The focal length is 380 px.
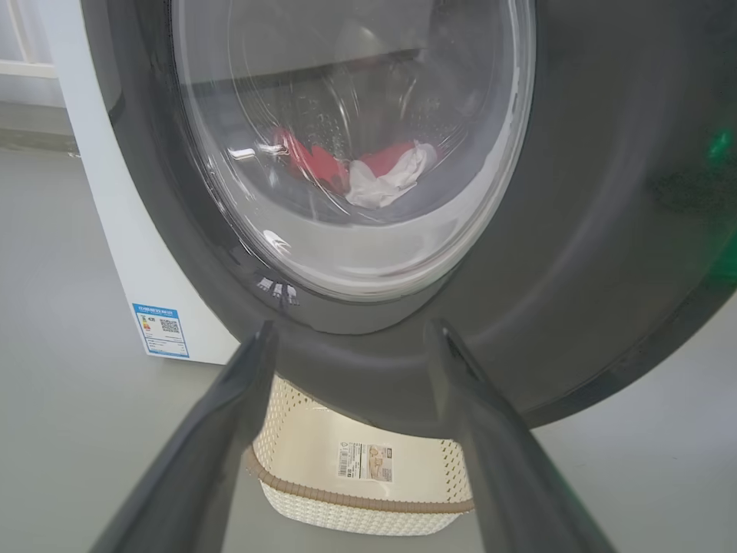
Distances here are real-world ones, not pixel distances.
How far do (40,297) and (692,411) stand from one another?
123.1 centimetres

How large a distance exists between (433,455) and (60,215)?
996 mm

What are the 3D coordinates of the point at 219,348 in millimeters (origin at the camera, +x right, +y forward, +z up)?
(-230, 567, -112)

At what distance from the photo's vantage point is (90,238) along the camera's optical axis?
0.815 metres

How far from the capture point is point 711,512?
0.534 metres

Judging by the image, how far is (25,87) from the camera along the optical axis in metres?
1.006

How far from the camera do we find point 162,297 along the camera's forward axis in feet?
1.656

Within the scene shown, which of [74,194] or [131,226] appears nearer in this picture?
[131,226]

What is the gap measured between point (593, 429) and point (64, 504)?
2.491 feet

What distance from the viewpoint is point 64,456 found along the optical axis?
469 mm

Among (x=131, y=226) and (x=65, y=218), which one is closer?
(x=131, y=226)

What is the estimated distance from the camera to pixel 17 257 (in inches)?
28.87

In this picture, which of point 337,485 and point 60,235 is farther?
point 60,235

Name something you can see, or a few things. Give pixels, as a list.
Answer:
- clothes (358,173)

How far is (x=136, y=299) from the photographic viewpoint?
508mm

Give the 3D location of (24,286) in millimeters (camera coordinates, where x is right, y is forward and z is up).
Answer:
(-681, 686, -20)

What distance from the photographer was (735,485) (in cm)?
57.2

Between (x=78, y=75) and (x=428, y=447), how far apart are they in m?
0.605
